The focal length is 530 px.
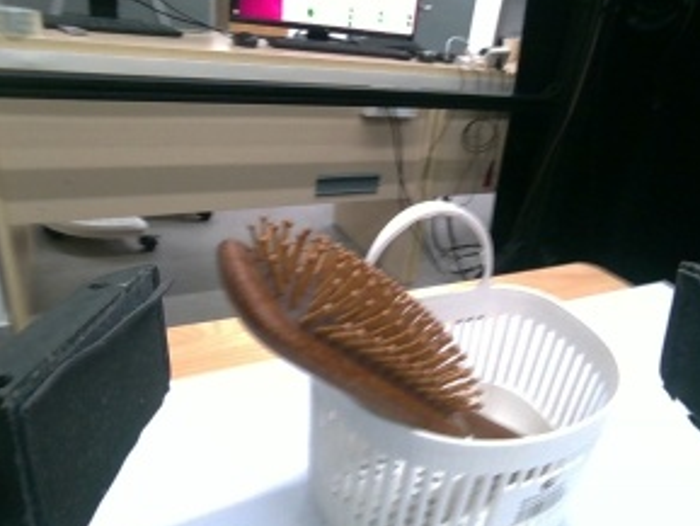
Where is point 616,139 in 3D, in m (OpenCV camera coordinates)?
(0.723, -0.335, 1.402)

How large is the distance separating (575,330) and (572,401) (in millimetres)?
41

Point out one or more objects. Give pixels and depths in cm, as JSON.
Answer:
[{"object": "brown wooden hairbrush", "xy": [352, 326], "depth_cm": 18.6}, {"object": "wooden desk", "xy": [207, 144], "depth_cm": 135.0}, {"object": "small white slotted basket", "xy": [471, 444], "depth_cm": 20.3}]

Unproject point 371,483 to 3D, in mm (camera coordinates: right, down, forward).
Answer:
(10, 97, 232)

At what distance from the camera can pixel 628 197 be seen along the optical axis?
4.819ft

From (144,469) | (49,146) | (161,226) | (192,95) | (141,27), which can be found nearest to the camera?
(144,469)

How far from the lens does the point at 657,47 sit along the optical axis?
1312 mm

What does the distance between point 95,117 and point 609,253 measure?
1.429m

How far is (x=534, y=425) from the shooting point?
331mm

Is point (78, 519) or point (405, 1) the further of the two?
point (405, 1)

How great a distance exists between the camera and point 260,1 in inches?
61.51

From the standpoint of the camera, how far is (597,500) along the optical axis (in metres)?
0.312

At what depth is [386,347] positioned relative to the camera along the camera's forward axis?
0.627ft

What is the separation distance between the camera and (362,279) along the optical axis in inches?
7.99

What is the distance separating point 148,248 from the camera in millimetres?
1866

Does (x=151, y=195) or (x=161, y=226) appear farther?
(x=161, y=226)

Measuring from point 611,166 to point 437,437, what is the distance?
1444 mm

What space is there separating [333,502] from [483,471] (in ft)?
0.282
